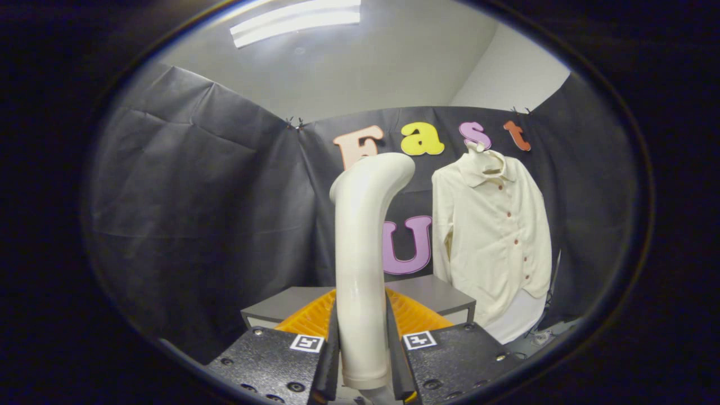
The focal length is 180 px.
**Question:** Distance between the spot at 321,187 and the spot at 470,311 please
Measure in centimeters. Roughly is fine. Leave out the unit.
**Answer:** 84

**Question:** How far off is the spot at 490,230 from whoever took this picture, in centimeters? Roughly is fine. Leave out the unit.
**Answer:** 43

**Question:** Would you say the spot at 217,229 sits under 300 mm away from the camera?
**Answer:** no

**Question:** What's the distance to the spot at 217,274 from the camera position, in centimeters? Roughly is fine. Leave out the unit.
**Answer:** 39

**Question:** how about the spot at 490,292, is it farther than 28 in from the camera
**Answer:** no

